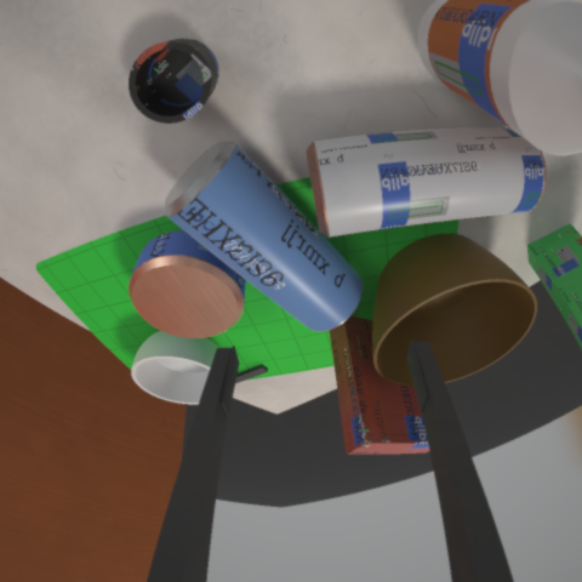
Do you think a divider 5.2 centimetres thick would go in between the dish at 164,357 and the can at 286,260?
Yes.
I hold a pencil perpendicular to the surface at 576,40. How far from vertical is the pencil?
54 degrees.
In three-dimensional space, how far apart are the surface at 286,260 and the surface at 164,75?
12.4 centimetres.
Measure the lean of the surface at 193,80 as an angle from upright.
90 degrees.
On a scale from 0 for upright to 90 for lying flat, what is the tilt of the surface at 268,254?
73 degrees.
